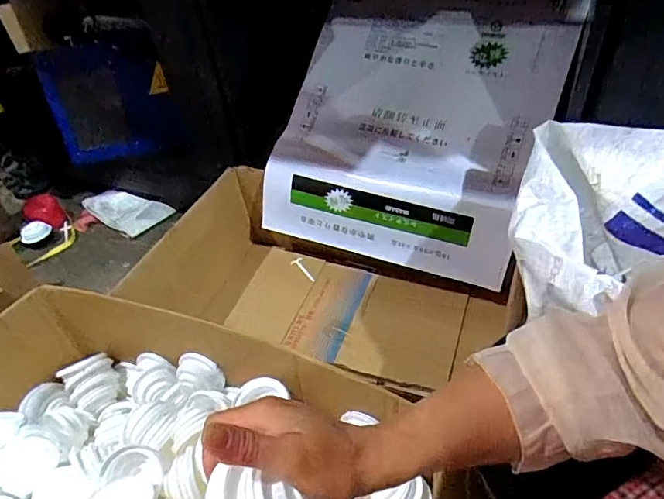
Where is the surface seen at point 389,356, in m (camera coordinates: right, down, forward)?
(0.121, 0.225, 0.986)

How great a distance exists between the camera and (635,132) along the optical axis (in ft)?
2.457

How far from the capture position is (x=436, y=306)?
1077 millimetres

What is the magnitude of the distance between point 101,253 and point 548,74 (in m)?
1.287

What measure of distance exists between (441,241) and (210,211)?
56.4 cm

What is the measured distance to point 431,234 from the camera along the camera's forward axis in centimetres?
101.1

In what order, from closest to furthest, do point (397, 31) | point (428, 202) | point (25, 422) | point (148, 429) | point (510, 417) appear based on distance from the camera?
point (510, 417) < point (148, 429) < point (25, 422) < point (428, 202) < point (397, 31)

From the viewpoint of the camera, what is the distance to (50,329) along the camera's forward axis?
30.37 inches

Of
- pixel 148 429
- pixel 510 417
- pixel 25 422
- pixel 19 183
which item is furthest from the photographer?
pixel 19 183

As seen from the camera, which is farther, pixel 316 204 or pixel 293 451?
pixel 316 204

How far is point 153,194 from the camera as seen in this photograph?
147.7cm

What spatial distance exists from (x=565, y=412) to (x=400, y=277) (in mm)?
816

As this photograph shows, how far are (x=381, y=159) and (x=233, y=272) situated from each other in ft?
1.696

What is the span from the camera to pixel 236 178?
1.116 m

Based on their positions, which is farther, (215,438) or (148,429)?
(148,429)

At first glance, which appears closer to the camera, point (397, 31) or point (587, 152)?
point (587, 152)

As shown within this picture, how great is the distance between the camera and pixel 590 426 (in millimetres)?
315

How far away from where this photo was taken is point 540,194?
0.755 meters

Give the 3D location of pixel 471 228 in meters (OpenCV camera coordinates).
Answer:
(0.291, -0.044, 0.979)

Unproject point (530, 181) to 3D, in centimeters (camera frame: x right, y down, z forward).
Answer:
(33.0, -11.2, 77.9)

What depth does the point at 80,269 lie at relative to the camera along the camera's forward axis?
4.268ft

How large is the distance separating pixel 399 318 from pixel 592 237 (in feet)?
1.364

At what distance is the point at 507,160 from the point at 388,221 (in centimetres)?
28.4
